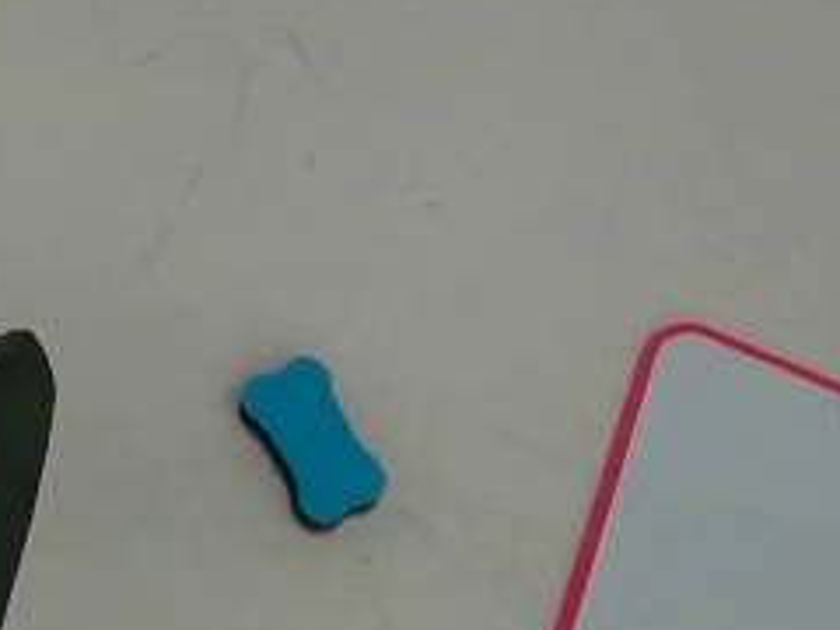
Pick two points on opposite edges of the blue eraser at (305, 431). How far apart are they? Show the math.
Real span ~ 7.1 cm
Edge pixels: (272, 371), (350, 511)
Span in pixels = sqrt((350 - 272)**2 + (511 - 371)**2) = 160 px
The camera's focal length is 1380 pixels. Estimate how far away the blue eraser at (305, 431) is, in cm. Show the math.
Distance = focal length * real span / span in pixels = 1380 * 7.1 / 160 = 61.2 cm
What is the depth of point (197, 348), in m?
0.611
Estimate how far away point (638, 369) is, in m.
0.649
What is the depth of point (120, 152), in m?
0.662
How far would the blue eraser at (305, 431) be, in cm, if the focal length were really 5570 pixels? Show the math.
Distance = focal length * real span / span in pixels = 5570 * 7.1 / 160 = 247.2 cm
